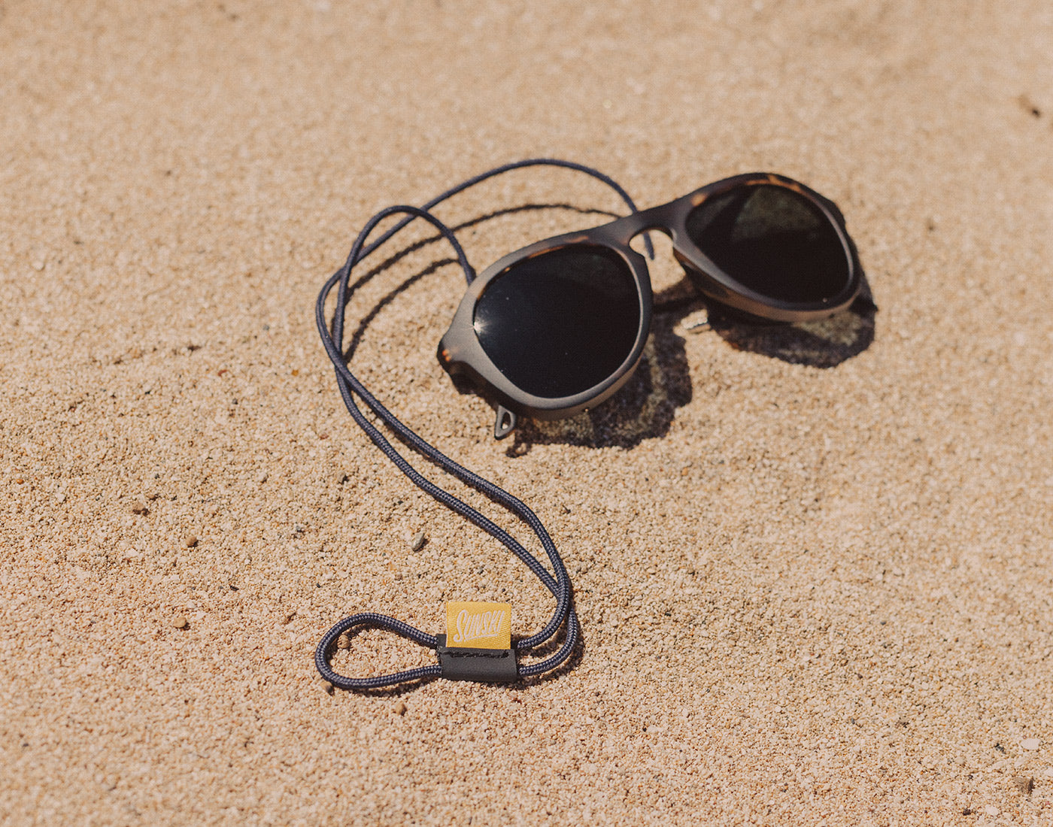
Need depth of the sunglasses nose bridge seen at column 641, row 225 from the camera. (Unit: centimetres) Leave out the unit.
28.2
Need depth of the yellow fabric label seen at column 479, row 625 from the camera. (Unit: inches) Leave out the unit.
9.4
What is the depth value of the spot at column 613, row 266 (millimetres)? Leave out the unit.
275
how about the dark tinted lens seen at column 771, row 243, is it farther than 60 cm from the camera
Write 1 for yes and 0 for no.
0
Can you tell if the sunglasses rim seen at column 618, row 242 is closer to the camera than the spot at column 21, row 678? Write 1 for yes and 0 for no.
0
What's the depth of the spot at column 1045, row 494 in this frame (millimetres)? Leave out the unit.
281
